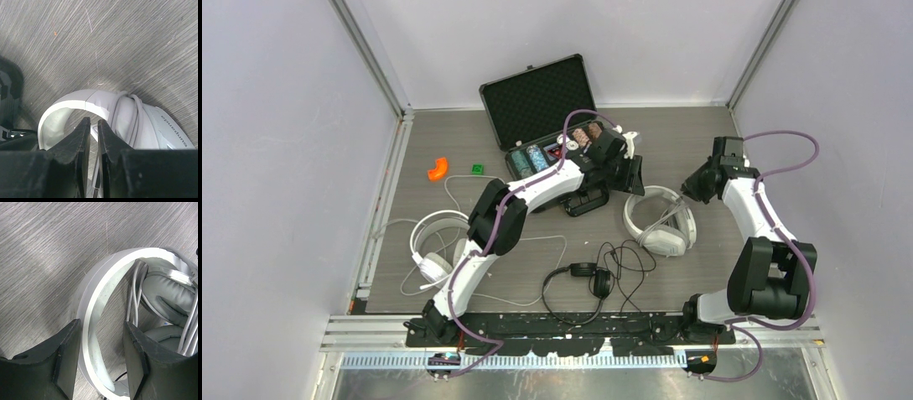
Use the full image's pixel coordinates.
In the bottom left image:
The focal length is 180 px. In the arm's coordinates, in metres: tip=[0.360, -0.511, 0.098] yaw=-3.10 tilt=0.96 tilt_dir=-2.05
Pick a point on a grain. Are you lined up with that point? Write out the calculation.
Grain: at (32, 243)
Where the gripper would land if it went straight down: (94, 321)
Gap right in the picture ≈ -0.036 m
Gap up in the picture ≈ 0.074 m
Picture right, in the arm's axes = (cos(yaw), sin(yaw)) = (cos(-3.10), sin(-3.10)) = (-0.999, -0.042)
Picture up, in the arm's axes = (-sin(yaw), cos(yaw)) = (0.042, -0.999)
Move = gap right · picture right + gap up · picture up = -0.036 · (-0.999, -0.042) + 0.074 · (0.042, -0.999) = (0.039, -0.072) m
Goal = tip + move = (0.360, -0.511) + (0.039, -0.072) = (0.399, -0.583) m
Distance to move = √(0.039² + (-0.072)²) = 0.082 m
Lined up (within 0.02 m)? 0.082 ≥ 0.02, so no
